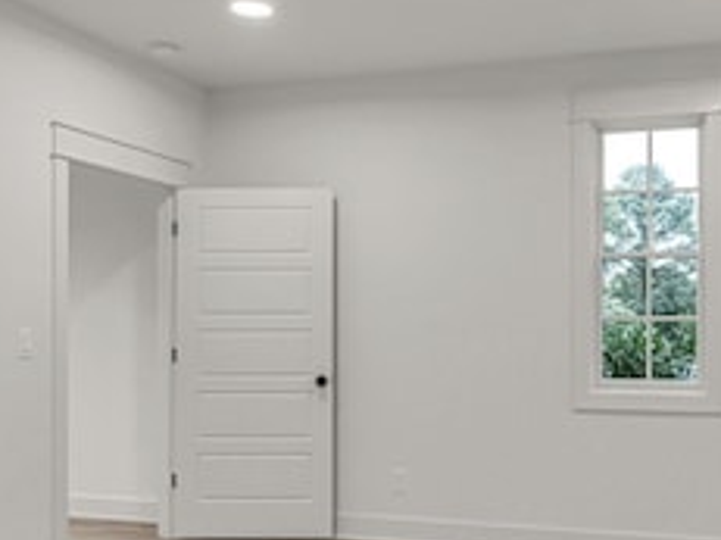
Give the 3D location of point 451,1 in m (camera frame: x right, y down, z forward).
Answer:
(0.42, -1.17, 4.24)

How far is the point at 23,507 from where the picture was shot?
440 cm

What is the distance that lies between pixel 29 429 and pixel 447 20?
8.72 ft

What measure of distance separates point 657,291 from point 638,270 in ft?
0.51

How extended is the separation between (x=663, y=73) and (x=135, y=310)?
137 inches

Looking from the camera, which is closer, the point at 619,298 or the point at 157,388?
the point at 619,298

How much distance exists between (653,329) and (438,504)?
5.01ft

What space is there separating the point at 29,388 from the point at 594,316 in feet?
9.09

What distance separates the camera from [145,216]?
6.23m

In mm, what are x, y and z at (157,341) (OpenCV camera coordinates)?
(-1202, 450, 5973)

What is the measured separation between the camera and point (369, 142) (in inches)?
218

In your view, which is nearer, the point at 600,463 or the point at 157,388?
the point at 600,463

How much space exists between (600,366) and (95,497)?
3.32 m

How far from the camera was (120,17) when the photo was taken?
4629mm

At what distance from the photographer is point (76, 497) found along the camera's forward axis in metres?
6.26

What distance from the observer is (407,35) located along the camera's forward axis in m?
4.77

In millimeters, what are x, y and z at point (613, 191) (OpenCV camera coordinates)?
(1383, -416, 5084)

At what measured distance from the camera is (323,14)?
448 cm

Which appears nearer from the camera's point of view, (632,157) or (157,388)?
(632,157)

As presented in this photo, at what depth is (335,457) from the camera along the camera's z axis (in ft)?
18.0

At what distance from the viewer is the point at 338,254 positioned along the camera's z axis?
5.58m
